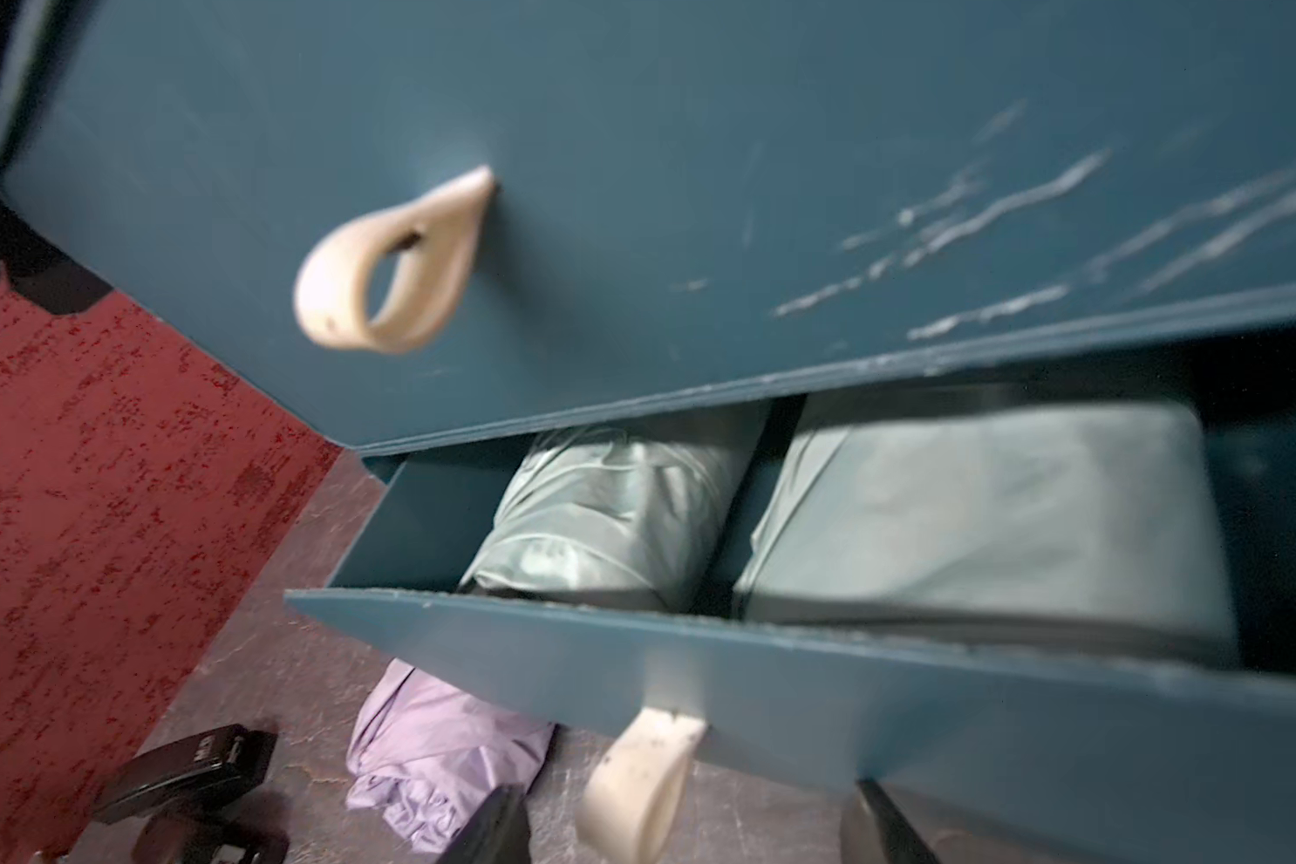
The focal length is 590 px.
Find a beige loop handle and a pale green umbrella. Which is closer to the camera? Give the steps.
Beige loop handle: pixel (637, 789), depth ≈ 9.6 cm
Pale green umbrella: pixel (610, 516), depth ≈ 12.7 cm
Comparison: 9.6 < 12.7
Closer: beige loop handle
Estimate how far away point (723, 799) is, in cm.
20.5
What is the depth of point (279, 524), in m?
0.614
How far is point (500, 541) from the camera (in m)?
0.133
